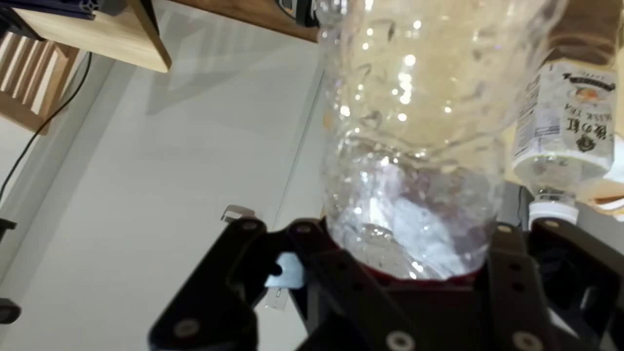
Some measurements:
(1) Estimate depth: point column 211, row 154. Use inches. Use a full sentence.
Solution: In this image, the depth of point column 211, row 154 is roughly 61.8 inches.
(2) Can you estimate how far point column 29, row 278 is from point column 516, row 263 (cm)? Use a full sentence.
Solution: Taking depth into account, point column 516, row 263 and point column 29, row 278 are 180.2 centimeters apart.
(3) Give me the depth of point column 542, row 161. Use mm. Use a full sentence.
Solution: Measured from the camera, point column 542, row 161 is 271 millimeters away.
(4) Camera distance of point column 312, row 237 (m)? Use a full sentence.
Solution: The range from the camera to point column 312, row 237 is 0.117 meters.
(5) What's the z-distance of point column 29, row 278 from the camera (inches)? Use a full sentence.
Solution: The range from the camera to point column 29, row 278 is 55.4 inches.
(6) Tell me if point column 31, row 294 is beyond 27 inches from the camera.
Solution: Yes.
